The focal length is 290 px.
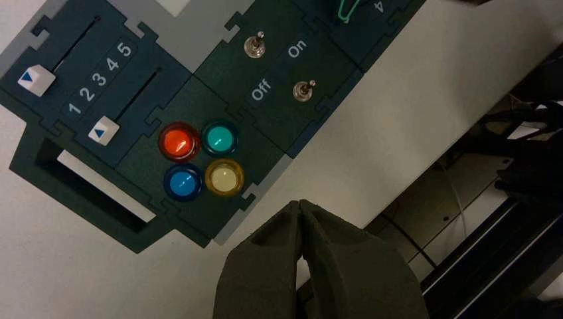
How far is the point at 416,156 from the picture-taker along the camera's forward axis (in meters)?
0.37

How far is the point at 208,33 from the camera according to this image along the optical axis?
0.23 m

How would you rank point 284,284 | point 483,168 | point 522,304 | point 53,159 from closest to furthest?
point 284,284, point 53,159, point 522,304, point 483,168

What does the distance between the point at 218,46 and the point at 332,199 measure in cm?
22.1

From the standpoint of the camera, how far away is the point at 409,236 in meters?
0.49

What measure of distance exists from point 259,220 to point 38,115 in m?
0.23

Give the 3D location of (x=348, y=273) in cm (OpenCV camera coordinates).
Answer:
(1.7, 2.9, 7.3)

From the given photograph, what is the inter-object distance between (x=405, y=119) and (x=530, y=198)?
0.20m

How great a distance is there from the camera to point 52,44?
0.21 m

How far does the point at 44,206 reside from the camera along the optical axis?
28.4 cm

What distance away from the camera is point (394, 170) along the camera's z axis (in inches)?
14.54

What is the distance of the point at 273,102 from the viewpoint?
24.7cm

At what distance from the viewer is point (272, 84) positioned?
0.805 ft

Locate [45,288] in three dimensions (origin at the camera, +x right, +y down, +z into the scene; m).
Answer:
(-0.247, 0.134, 0.299)

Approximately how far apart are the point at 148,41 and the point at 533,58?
1.523 ft

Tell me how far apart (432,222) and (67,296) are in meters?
0.53

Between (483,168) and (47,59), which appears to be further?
(483,168)

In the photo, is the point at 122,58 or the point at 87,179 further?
the point at 87,179

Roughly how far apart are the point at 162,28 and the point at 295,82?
11.5 centimetres

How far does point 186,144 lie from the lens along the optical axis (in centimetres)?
23.3

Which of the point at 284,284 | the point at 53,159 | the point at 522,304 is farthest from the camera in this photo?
the point at 522,304

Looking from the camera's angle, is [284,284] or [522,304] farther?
[522,304]

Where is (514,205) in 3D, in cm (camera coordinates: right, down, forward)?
(32.5, 6.2, 39.6)
